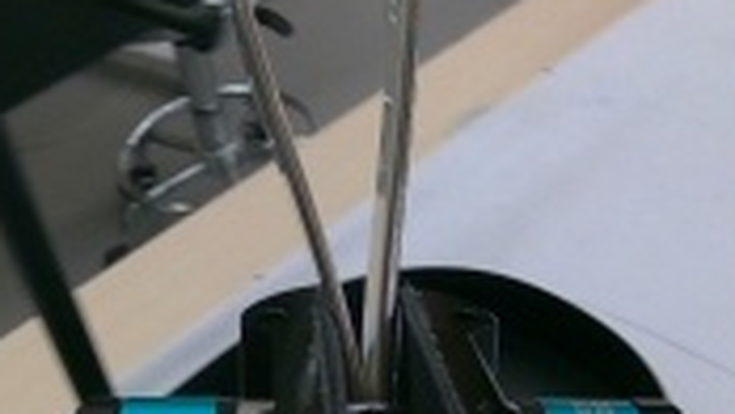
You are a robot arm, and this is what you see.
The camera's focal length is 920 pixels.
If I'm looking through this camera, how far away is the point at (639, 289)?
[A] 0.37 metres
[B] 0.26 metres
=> A
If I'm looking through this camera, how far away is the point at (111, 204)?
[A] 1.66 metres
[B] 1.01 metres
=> A
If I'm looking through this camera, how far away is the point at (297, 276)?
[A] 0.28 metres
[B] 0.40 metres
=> B
